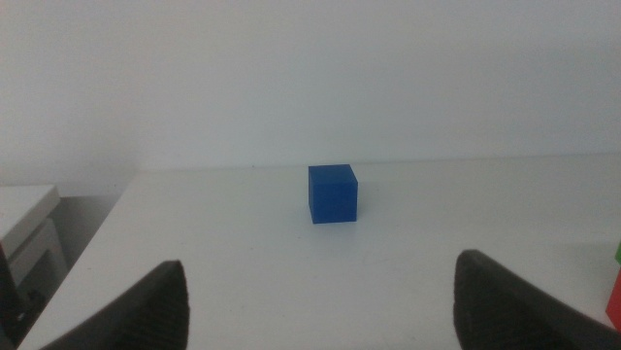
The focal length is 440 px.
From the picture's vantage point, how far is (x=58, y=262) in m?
0.630

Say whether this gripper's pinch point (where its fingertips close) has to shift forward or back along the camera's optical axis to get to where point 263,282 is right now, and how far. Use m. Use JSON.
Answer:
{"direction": "forward", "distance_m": 0.295}

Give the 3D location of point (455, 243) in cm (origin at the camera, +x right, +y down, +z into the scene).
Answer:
(14.8, 7.0, 46.4)

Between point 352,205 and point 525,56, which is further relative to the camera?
point 525,56

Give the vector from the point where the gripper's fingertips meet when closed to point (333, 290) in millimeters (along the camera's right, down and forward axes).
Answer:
(13, 74, 282)

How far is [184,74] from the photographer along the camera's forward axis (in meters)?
0.599

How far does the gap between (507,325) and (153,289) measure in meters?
0.075

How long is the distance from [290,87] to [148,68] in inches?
7.54

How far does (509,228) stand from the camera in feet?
1.597

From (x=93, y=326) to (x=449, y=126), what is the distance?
622 millimetres

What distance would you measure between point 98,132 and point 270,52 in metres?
0.272

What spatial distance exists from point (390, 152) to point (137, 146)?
373mm

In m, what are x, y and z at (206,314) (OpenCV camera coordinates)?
(-0.094, 0.118, 0.378)

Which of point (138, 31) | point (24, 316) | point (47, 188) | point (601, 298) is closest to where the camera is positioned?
point (601, 298)

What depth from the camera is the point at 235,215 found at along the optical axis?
533 millimetres

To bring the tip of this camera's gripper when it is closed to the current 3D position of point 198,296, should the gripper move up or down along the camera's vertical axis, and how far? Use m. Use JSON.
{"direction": "down", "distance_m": 0.079}

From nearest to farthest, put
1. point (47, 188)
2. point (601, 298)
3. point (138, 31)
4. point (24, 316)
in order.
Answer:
point (601, 298)
point (24, 316)
point (138, 31)
point (47, 188)

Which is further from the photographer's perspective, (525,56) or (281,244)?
(525,56)

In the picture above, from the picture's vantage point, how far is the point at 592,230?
0.477 metres

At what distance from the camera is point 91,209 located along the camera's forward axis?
2.235ft

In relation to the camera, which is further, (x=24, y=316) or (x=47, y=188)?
(x=47, y=188)

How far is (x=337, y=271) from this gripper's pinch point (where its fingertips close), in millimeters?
313

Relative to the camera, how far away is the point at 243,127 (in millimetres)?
634

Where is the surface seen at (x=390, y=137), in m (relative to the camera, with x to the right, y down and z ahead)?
(0.112, -0.059, 0.651)

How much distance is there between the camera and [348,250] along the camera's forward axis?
457 mm

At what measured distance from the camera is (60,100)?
60.7 centimetres

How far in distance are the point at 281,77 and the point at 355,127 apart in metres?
0.129
